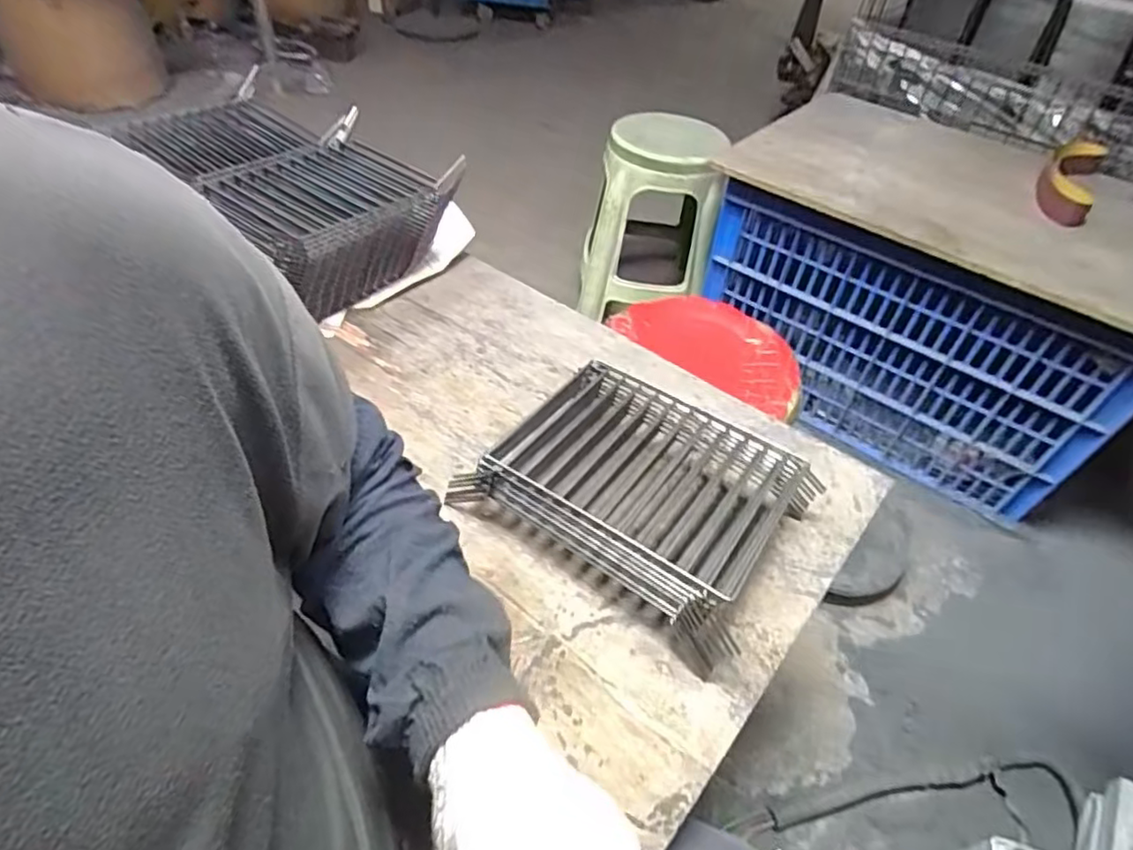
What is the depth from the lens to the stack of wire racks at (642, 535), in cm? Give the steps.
Edge pixels: (466, 472), (734, 655)
Actual size parallel to the image plane ~ 30.9 cm
Apparent size = sqrt((734 - 466)**2 + (655 - 472)**2) = 325 px
Focal length ~ 640 px
Distance from the camera = focal length * actual size / apparent size = 640 * 30.9 / 325 = 60.8 cm
